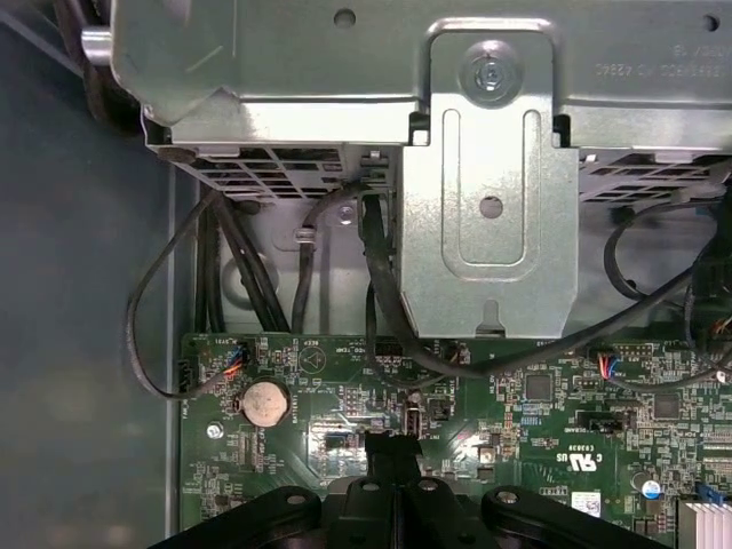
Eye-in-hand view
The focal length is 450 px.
Question: How far back from the lens is point (622, 134)? Answer in mm.
Answer: 126 mm

Question: Tell me how far it is between point (423, 168) and point (109, 507). Answer in mm.
Answer: 156 mm

Question: Along the viewing direction, how far away is point (109, 507)? Answer in mm.
Answer: 157 mm

Question: closer to camera: point (152, 256) or point (68, 22)?
Answer: point (68, 22)

Question: How far off is point (160, 188) from whoever took this picture? Answer in mm.
Answer: 191 mm

Question: Find the distance between point (152, 256) and point (160, 188). Answer in mm.
Answer: 30 mm

Question: Point (68, 22) to point (535, 68), how far? Answer in mm.
Answer: 122 mm

